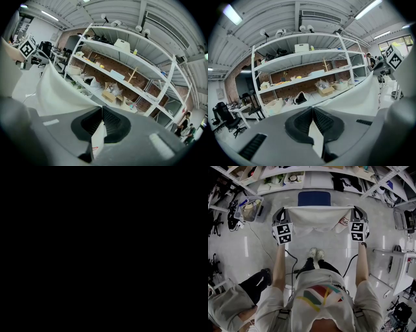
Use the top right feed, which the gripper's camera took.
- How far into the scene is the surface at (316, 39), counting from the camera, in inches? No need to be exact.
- It's about 36 in away.
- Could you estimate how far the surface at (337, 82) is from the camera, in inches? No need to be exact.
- I'd estimate 47 in.
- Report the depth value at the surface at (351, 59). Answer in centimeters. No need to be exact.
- Approximately 159 cm.
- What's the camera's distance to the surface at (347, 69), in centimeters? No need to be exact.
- Its depth is about 91 cm.
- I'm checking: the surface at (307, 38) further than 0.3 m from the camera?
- yes
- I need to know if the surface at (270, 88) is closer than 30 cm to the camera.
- no
